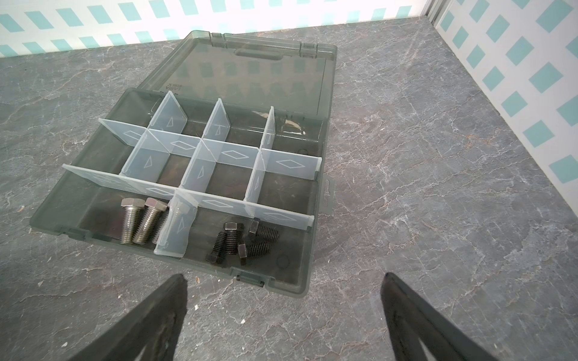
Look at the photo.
1. The organiser box at (x=47, y=223) — depth?
A: 0.458 meters
B: 0.050 meters
C: 0.105 meters
D: 0.220 meters
D
2. Say the depth of the spot at (x=228, y=314).
A: 0.214 meters
B: 0.136 meters
A
3. The spot at (x=473, y=171) — depth?
A: 0.281 meters
B: 0.177 meters
A
4. Could you figure out which of the spot at (x=460, y=294) and the spot at (x=428, y=332) is farther away?
A: the spot at (x=460, y=294)
B: the spot at (x=428, y=332)
A
